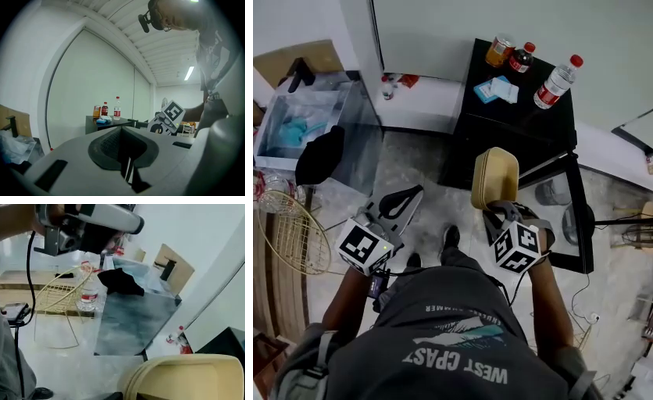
estimated depth of the container at (196, 387)	11.8 centimeters
distant one of point (75, 303), point (36, 362)	point (75, 303)
point (67, 371) distance from the container at (196, 387)	117.1 centimeters
point (217, 308) depth (from camera)	77.4 centimeters
nearer item, point (67, 371) vs point (49, 267)	point (67, 371)
